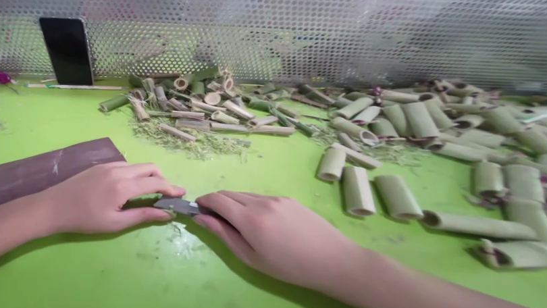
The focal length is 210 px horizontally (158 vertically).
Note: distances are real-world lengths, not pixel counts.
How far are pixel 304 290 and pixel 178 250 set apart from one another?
105 millimetres

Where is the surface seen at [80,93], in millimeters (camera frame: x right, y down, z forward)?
(-346, -154, 304)

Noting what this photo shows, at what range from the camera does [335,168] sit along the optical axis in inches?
15.28

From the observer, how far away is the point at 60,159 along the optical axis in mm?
206

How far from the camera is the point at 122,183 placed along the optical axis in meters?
0.17

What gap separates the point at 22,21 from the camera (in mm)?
290

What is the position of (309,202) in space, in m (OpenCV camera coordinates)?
(0.037, 0.079, 0.345)

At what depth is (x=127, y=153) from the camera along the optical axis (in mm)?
262

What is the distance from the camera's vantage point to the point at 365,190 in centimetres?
36.9

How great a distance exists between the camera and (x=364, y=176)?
0.39m

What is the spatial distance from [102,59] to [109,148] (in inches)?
14.54

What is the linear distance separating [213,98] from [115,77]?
0.23m

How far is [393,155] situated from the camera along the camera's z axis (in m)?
0.49

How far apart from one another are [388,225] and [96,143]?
0.39 m

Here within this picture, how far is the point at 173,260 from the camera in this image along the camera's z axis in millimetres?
213

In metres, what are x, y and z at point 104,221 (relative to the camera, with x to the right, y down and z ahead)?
(-0.139, 0.089, 0.166)

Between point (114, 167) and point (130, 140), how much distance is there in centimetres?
11.6
